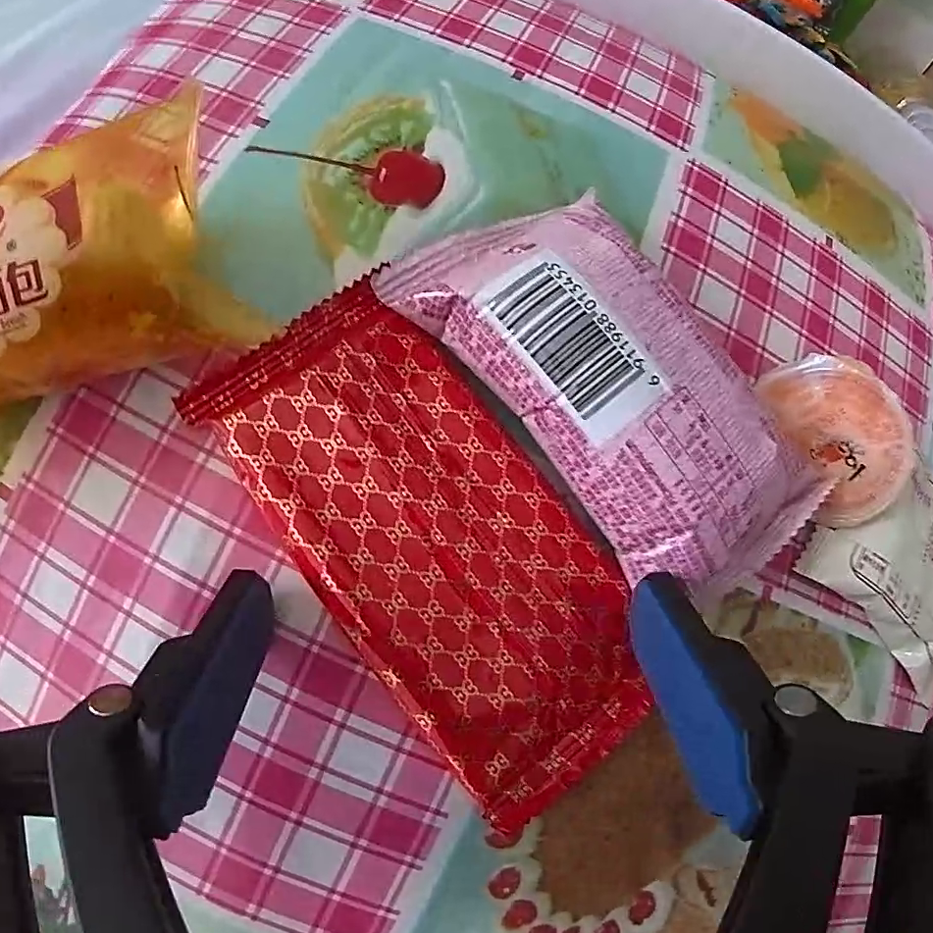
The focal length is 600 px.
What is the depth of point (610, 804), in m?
0.116
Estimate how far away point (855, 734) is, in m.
0.061
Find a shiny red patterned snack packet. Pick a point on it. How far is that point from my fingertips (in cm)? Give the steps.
Where the fingertips would meet: pixel (445, 581), depth ≈ 13.1 cm
Shiny red patterned snack packet: pixel (462, 580), depth ≈ 12.1 cm
Forward = object depth - fingertip depth = 12.1 - 13.1 = -1.0 cm
Right of the fingertips ≈ 0.3 cm
Down from the fingertips ≈ -0.3 cm
Distance = sqrt(forward^2 + right^2 + down^2) = sqrt((-1.0)^2 + 0.3^2 + (-0.3)^2) = 1.1 cm
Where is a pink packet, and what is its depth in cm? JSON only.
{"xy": [658, 434], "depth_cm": 11.5}
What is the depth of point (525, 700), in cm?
11.4
